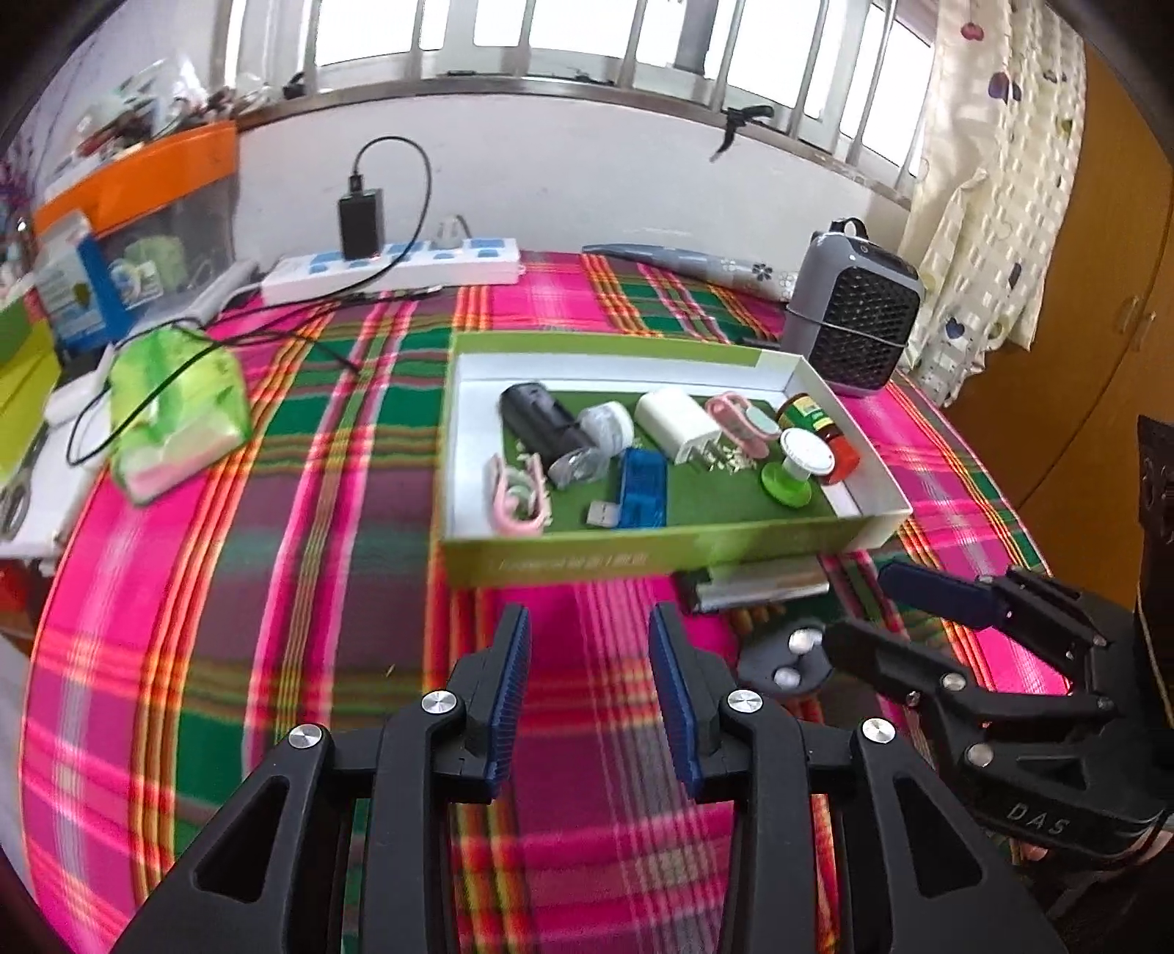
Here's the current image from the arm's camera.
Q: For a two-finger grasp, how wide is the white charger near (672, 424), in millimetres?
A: about 43 mm
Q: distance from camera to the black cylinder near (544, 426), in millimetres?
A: about 217 mm
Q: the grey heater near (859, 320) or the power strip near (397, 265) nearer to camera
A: the grey heater
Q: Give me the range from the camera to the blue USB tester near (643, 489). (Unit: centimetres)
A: about 20.8 cm
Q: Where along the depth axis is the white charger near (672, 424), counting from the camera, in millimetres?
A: about 234 mm
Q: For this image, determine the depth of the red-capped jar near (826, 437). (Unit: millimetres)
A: about 239 mm
